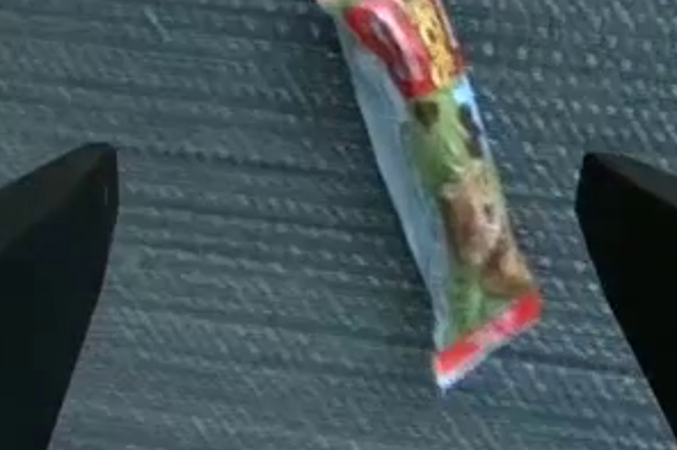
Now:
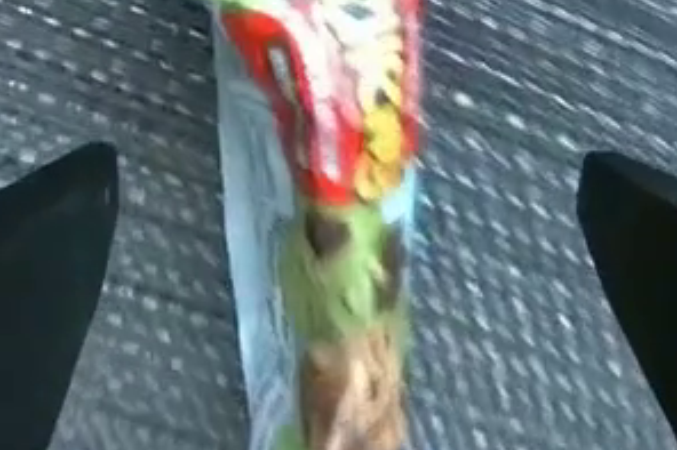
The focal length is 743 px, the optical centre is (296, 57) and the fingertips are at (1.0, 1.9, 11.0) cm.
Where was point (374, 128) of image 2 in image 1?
[435, 52]
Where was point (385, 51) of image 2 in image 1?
[428, 14]
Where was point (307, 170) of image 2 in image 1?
[406, 81]
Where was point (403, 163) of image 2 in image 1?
[458, 70]
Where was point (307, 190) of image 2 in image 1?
[409, 93]
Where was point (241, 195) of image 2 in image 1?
[378, 128]
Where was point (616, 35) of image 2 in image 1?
out of view
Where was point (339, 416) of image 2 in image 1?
[473, 234]
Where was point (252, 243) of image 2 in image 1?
[393, 156]
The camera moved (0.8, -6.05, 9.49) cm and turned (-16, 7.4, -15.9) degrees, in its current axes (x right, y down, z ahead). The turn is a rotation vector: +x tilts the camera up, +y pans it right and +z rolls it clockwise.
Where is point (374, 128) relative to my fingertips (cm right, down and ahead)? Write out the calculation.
Same point in image 1: (435, 52)
Lens distortion: small
Corrected for the turn = (435, 52) rotated by (16, -7.4, 15.9) degrees = (366, -131)
Disparity in y = -131 - 128 = -259 px
Pixels from centre = -131 - 57 = -188 px
Depth = (focal length * move down - pixels from centre * move ahead) / disparity = (743 * (-6.05) - (-188) * 9.49) / (-259) = (-4495.15 - (-1784.12)) / (-259) = -2711.03 / (-259) = 10.5 cm
Right of the camera = (x - centre x) * depth / focal length = (374 - 296) * 10.5 / 743 = 1.1 cm
Down from the camera = (y - centre y) * depth / focal length = (128 - 57) * 10.5 / 743 = 1.0 cm
Offset = (right, down, depth) - fingertips = (1.1, 1.0, 10.5) - (1.0, 1.9, 11.0) = (0.1, -0.9, -0.5) cm
If I closed now, would that point be between the fingertips? yes
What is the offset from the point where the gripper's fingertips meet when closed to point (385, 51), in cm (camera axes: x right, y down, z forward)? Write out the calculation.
Same point in image 1: (428, 14)
Lens distortion: small
Corrected for the turn = (428, 14) rotated by (16, -7.4, 15.9) degrees = (372, -172)
Disparity in y = -172 - 51 = -223 px
Pixels from centre = -172 - 57 = -229 px
Depth = (focal length * move down - pixels from centre * move ahead) / disparity = (743 * (-6.05) - (-229) * 9.49) / (-223) = (-4495.15 - (-2173.21)) / (-223) = -2321.94 / (-223) = 10.4 cm
Right of the camera = (x - centre x) * depth / focal length = (385 - 296) * 10.4 / 743 = 1.2 cm
Down from the camera = (y - centre y) * depth / focal length = (51 - 57) * 10.4 / 743 = -0.1 cm
Offset = (right, down, depth) - fingertips = (1.2, -0.1, 10.4) - (1.0, 1.9, 11.0) = (0.2, -2.0, -0.6) cm
If I closed now, would that point be between the fingertips? no
